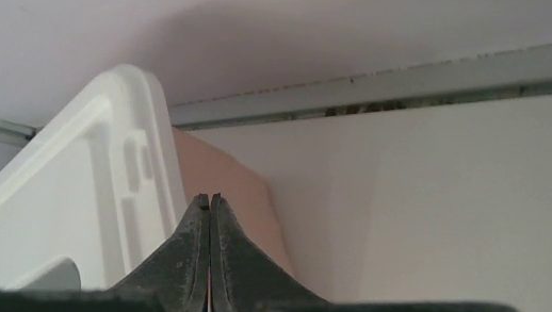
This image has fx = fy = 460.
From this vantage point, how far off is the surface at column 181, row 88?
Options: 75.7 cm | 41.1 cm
41.1 cm
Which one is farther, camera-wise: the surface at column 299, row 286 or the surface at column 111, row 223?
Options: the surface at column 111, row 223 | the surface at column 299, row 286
the surface at column 111, row 223
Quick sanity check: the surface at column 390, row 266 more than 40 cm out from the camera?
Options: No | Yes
No
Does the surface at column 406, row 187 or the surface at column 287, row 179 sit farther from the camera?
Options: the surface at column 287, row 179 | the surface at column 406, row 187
the surface at column 287, row 179
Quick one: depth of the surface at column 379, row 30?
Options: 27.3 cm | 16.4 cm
27.3 cm
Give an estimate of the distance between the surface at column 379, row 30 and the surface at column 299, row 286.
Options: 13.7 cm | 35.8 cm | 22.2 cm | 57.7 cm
22.2 cm
